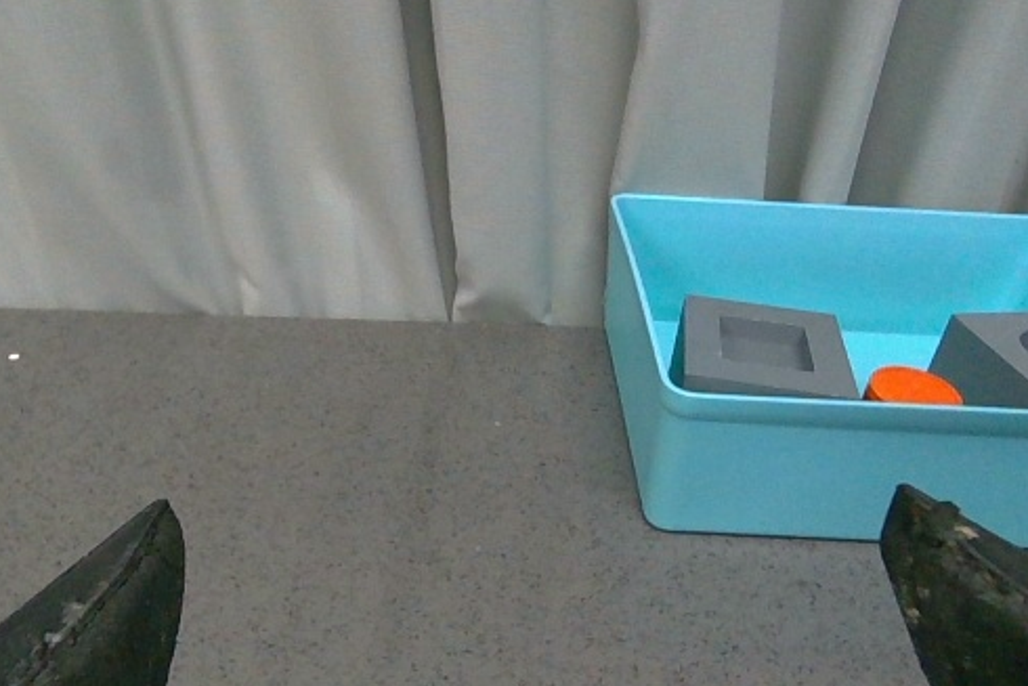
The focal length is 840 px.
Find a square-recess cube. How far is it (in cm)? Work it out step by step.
Pixel: (750, 349)
Edges: (675, 342), (847, 353)
Size in pixels = sqrt((847 - 675)^2 + (353 - 342)^2) = 172 px
Real size: about 9.5 cm
Distance = focal length * real size / size in pixels = 840 * 9.5 / 172 = 46.4 cm
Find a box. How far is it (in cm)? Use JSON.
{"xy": [726, 460], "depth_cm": 42.8}
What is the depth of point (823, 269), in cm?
62.1
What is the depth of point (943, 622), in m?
0.088
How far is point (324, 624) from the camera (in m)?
0.410
